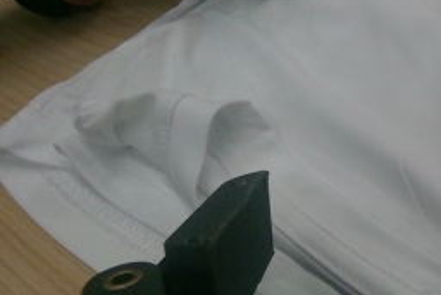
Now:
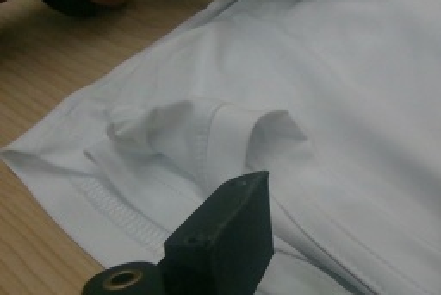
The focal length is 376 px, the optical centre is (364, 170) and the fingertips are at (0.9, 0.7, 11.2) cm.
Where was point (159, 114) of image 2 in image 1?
[124, 107]
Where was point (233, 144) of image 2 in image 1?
[194, 133]
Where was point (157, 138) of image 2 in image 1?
[125, 131]
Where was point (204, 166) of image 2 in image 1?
[168, 156]
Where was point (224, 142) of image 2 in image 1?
[186, 132]
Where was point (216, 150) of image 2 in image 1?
[178, 140]
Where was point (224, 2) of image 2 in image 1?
[196, 0]
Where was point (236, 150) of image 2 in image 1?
[198, 140]
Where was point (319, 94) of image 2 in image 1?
[284, 85]
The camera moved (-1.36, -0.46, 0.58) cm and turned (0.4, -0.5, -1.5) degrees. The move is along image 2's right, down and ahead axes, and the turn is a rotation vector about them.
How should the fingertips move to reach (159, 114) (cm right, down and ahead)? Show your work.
Same point in image 1: (124, 107)
Lens distortion: small
With the camera's turn undone = (124, 107) rotated by (-0.4, 0.5, 1.5) degrees = (131, 104)
Disparity in x = 131 − 159 = -28 px
Pixels from centre = 131 − 364 = -233 px
Depth = (focal length × move right − pixels from centre × move ahead) / disparity = (376 × (-1.36) − (-233) × 0.58) / (-28) = (-511.36 − (-135.14)) / (-28) = -376.22 / (-28) = 13.4 cm
Right of the camera = (x − centre x) × depth / focal length = (159 − 364) × 13.4 / 376 = -7.3 cm
Down from the camera = (y − centre y) × depth / focal length = (114 − 170) × 13.4 / 376 = -2.0 cm
From the fingertips = (right, down, depth) − fingertips = (-7.3, -2.0, 13.4) − (0.9, 0.7, 11.2) = (-8.2, -2.7, 2.2) cm
If I closed now, would that point be between the fingertips? no
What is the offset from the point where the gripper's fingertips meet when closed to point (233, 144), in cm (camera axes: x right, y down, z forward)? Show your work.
Same point in image 1: (194, 133)
Lens distortion: small
With the camera's turn undone = (194, 133) rotated by (-0.4, 0.5, 1.5) degrees = (199, 131)
Disparity in x = 199 − 233 = -34 px
Pixels from centre = 199 − 364 = -165 px
Depth = (focal length × move right − pixels from centre × move ahead) / disparity = (376 × (-1.36) − (-165) × 0.58) / (-34) = (-511.36 − (-95.7)) / (-34) = -415.66 / (-34) = 12.2 cm
Right of the camera = (x − centre x) × depth / focal length = (233 − 364) × 12.2 / 376 = -4.3 cm
Down from the camera = (y − centre y) × depth / focal length = (144 − 170) × 12.2 / 376 = -0.8 cm
From the fingertips = (right, down, depth) − fingertips = (-4.3, -0.8, 12.2) − (0.9, 0.7, 11.2) = (-5.2, -1.5, 1.0) cm
If I closed now, would that point be between the fingertips? no
